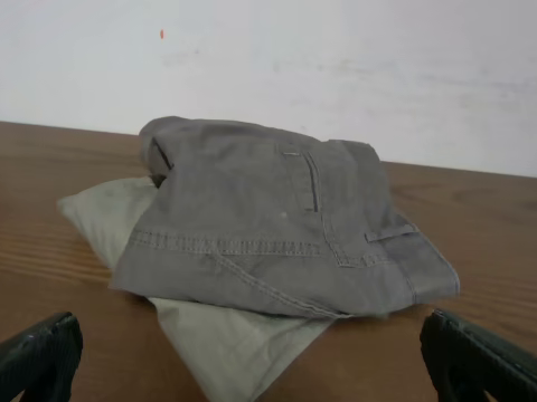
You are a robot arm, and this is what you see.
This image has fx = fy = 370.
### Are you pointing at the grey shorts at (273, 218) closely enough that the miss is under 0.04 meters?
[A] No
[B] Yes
A

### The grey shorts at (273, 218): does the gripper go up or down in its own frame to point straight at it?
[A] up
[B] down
B

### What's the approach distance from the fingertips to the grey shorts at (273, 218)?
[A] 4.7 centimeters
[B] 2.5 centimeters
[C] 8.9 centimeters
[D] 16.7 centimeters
D

